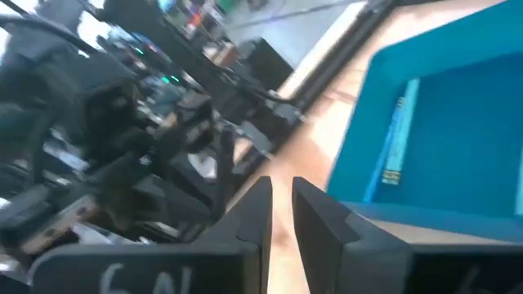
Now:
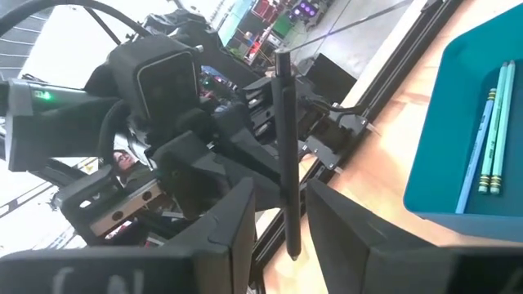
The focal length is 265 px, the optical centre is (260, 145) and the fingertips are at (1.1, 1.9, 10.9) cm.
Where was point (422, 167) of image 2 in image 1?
[345, 162]
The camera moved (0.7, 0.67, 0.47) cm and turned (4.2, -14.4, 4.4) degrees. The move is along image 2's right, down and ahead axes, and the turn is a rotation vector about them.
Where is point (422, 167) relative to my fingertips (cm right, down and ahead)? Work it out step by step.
Match in image 1: (345, 162)
Lens distortion: small
Corrected for the turn = (345, 162) rotated by (-4.2, 14.4, -4.4) degrees = (430, 175)
Shift in x = 430 − 422 = 8 px, too small to triangulate
Depth by eye ≈ 29.8 cm
Right of the camera ≈ 18.5 cm
Down from the camera ≈ 2.4 cm
From the fingertips = (right, down, depth) − fingertips = (18.5, 2.4, 29.8) − (1.1, 1.9, 10.9) = (17.4, 0.5, 18.9) cm
Between the fingers? no
